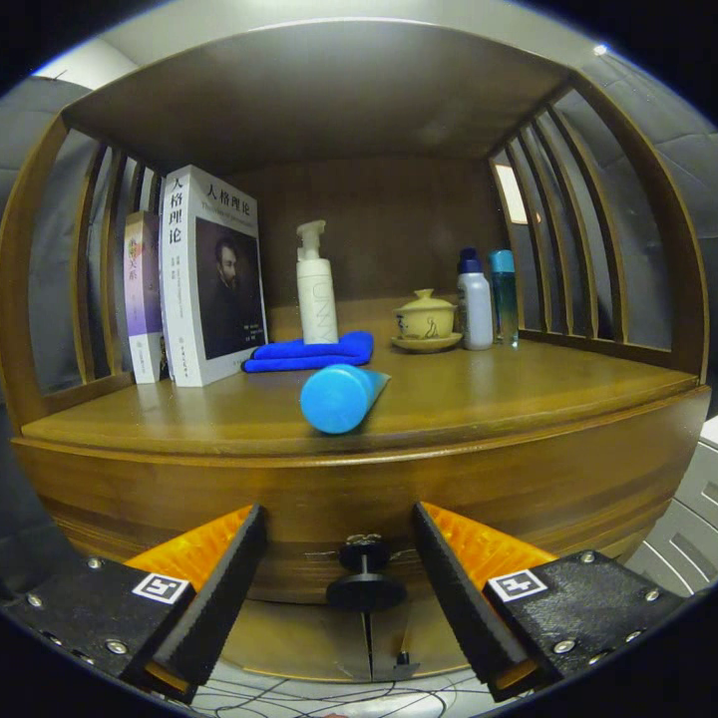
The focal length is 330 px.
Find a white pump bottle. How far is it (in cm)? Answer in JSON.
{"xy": [315, 290], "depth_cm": 37.4}
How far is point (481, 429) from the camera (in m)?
0.14
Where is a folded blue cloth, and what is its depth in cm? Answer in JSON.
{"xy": [313, 354], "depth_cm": 34.3}
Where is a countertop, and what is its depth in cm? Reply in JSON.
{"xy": [487, 394], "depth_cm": 19.1}
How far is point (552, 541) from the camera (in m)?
0.14
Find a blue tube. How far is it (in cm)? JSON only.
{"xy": [341, 396], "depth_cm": 14.6}
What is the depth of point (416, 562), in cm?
14.2
